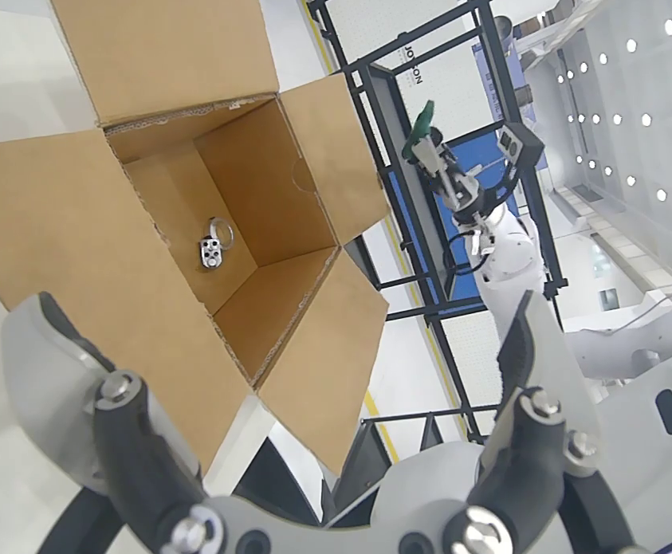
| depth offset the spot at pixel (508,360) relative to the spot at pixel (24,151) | -0.075 m |
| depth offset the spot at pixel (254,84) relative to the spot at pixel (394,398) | -2.172 m |
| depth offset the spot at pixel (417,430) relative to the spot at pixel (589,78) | -2.628 m |
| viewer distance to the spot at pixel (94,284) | 0.206 m |
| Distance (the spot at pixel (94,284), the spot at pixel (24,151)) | 0.075 m |
